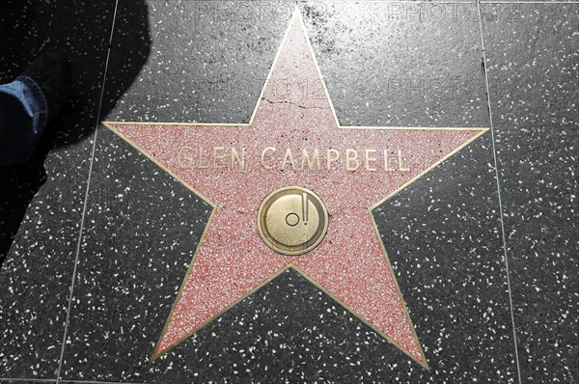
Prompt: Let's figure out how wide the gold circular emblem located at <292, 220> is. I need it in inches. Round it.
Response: about 6 inches

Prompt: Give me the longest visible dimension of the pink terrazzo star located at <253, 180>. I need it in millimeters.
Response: about 849 millimeters

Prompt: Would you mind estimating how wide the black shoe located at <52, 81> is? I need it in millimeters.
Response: about 119 millimeters

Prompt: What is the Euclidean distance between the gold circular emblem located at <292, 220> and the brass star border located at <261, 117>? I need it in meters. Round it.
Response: about 0.26 meters

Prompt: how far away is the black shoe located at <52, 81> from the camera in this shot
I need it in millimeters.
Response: about 1457 millimeters

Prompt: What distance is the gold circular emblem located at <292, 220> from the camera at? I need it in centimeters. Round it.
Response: about 142 centimeters

